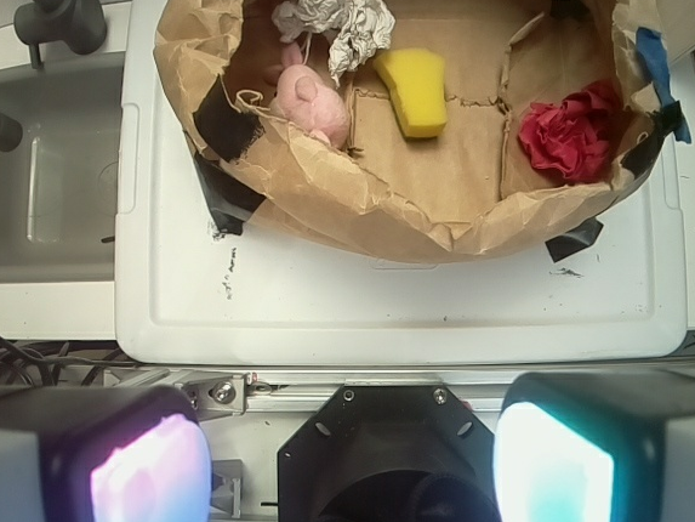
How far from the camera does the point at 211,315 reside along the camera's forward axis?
267 mm

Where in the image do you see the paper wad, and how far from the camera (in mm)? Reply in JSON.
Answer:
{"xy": [332, 15], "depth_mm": 235}

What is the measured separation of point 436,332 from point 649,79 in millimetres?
179

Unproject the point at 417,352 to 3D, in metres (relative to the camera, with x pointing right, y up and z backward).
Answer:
(0.047, -0.061, -0.266)

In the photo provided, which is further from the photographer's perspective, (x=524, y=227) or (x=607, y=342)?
(x=607, y=342)

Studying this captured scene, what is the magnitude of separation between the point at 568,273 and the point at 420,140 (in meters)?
0.137

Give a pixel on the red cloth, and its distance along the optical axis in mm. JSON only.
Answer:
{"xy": [565, 135], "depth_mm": 246}

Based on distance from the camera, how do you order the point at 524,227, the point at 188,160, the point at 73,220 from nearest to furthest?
the point at 524,227 < the point at 188,160 < the point at 73,220

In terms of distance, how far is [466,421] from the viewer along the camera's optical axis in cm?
22.8

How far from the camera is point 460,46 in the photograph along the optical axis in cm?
27.6

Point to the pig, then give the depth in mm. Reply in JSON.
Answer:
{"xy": [307, 100], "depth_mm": 230}

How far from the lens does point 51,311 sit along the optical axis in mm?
275

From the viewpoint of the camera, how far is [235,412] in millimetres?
252

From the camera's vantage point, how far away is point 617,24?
0.182 m

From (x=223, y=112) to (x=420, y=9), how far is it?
199 millimetres

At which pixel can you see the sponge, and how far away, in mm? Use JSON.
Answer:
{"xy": [415, 91], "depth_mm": 247}

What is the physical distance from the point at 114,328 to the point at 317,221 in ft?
0.632

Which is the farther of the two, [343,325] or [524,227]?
[343,325]

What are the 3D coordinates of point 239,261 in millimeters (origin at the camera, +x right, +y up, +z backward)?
(-73, 0, -271)

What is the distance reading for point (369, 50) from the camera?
9.62 inches

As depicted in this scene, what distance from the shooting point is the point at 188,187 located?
0.902 feet

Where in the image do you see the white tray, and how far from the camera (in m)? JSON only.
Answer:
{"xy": [392, 300], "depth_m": 0.269}
